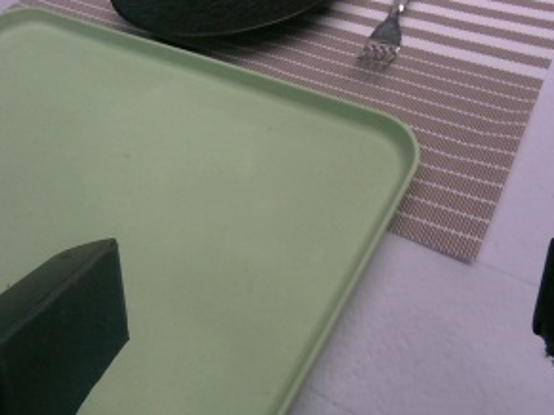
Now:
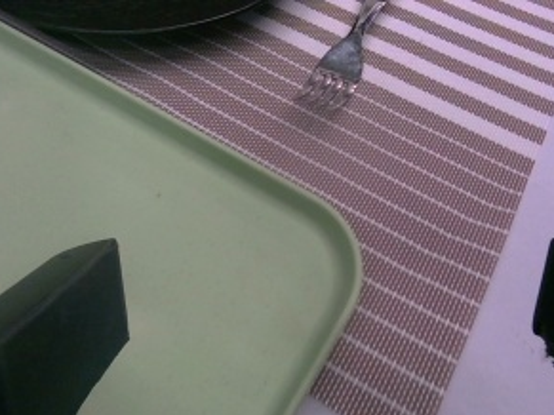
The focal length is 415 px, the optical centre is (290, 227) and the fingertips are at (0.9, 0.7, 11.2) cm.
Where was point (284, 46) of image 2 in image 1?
[341, 32]
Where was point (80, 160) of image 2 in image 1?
[212, 115]
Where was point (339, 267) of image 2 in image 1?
[403, 154]
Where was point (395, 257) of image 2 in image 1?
[441, 149]
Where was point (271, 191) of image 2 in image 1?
[347, 116]
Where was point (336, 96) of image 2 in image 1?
[385, 56]
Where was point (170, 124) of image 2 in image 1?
[271, 84]
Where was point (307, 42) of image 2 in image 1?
[358, 28]
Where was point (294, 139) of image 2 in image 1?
[357, 88]
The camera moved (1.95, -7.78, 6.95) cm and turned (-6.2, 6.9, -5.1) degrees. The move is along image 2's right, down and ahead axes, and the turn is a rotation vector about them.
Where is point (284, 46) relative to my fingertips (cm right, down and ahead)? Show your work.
In image 1: (341, 32)
Lens distortion: small
With the camera's turn undone = (341, 32) rotated by (6.2, -6.9, 5.1) degrees = (312, -20)
Shift in y = -20 − 46 = -66 px
Pixels from centre = -20 − 227 = -247 px
Depth = (focal length × move down − pixels from centre × move ahead) / shift = (415 × (-7.78) − (-247) × 6.95) / (-66) = (-3228.7 − (-1716.65)) / (-66) = -1512.05 / (-66) = 22.9 cm
Right of the camera = (x − centre x) × depth / focal length = (284 − 290) × 22.9 / 415 = -0.3 cm
Down from the camera = (y − centre y) × depth / focal length = (46 − 227) × 22.9 / 415 = -10.0 cm
From the fingertips = (right, down, depth) − fingertips = (-0.3, -10.0, 22.9) − (0.9, 0.7, 11.2) = (-1.2, -10.7, 11.7) cm
Would closing now pinch that exact spot? no
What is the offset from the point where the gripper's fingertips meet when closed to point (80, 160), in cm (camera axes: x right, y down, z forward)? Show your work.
In image 1: (212, 115)
Lens distortion: small
With the camera's turn undone = (212, 115) rotated by (6.2, -6.9, 5.1) degrees = (168, 52)
Shift in y = 52 − 160 = -108 px
Pixels from centre = 52 − 227 = -175 px
Depth = (focal length × move down − pixels from centre × move ahead) / shift = (415 × (-7.78) − (-175) × 6.95) / (-108) = (-3228.7 − (-1216.25)) / (-108) = -2012.45 / (-108) = 18.6 cm
Right of the camera = (x − centre x) × depth / focal length = (80 − 290) × 18.6 / 415 = -9.4 cm
Down from the camera = (y − centre y) × depth / focal length = (160 − 227) × 18.6 / 415 = -3.0 cm
From the fingertips = (right, down, depth) − fingertips = (-9.4, -3.0, 18.6) − (0.9, 0.7, 11.2) = (-10.3, -3.7, 7.4) cm
Would closing now pinch that exact spot? no
